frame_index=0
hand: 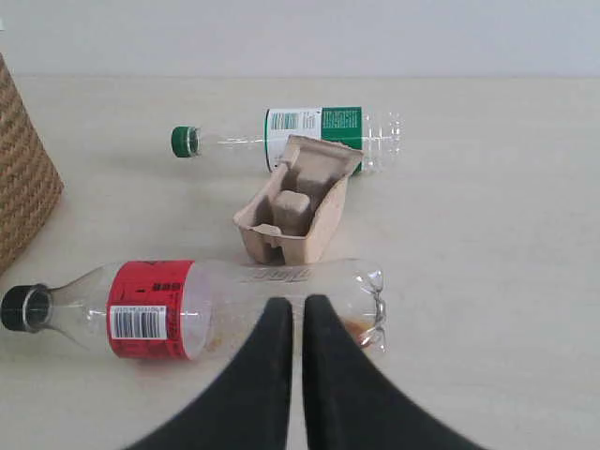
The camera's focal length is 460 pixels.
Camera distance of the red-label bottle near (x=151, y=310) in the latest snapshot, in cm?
~27.4 cm
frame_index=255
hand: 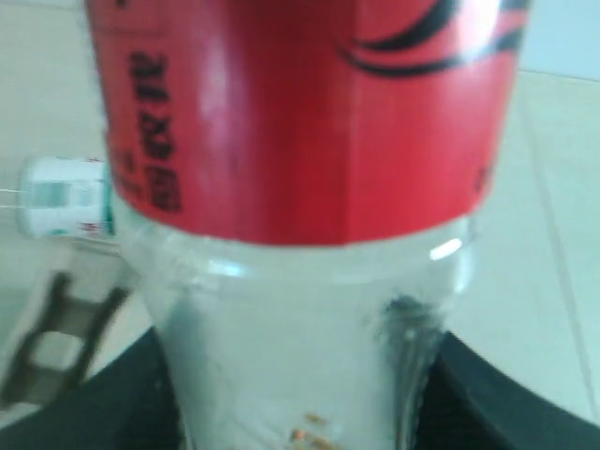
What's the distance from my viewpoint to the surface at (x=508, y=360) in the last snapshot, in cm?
~42.0 cm
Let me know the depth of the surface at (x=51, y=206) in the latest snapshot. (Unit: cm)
~33.1 cm
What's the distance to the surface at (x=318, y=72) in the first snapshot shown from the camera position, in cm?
~65.9 cm
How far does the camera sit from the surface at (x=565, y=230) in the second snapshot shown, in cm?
~49.6 cm
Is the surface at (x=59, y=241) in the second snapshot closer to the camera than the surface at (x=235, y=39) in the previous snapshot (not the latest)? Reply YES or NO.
YES
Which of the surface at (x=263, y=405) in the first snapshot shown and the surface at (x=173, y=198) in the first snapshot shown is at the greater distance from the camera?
The surface at (x=173, y=198) in the first snapshot shown
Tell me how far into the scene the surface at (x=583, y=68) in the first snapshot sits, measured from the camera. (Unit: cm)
~59.1 cm
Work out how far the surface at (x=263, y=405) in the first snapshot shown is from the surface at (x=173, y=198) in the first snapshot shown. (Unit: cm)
~40.5 cm
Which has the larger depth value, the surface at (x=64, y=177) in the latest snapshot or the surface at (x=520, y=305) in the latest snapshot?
The surface at (x=520, y=305) in the latest snapshot
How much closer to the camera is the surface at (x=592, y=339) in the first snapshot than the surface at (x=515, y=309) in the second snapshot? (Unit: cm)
14.2 cm
